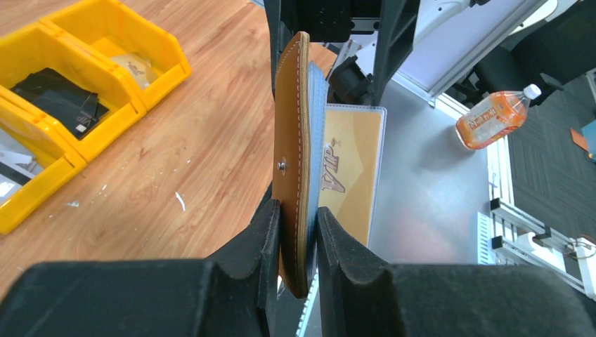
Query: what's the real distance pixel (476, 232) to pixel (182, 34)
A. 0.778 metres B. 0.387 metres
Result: A. 0.778 metres
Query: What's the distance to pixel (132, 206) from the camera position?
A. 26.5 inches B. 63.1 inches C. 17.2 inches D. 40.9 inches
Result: C. 17.2 inches
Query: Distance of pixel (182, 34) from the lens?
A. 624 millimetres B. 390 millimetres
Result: A. 624 millimetres
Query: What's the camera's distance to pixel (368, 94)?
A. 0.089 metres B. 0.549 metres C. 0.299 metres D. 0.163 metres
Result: B. 0.549 metres
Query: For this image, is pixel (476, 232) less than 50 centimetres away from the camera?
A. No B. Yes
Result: A. No
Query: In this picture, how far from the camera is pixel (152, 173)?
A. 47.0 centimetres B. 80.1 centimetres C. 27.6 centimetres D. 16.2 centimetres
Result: A. 47.0 centimetres
